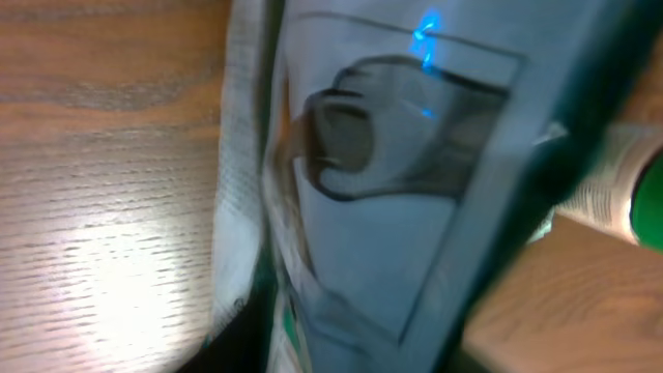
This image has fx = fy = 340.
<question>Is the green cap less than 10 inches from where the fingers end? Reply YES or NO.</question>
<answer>YES</answer>
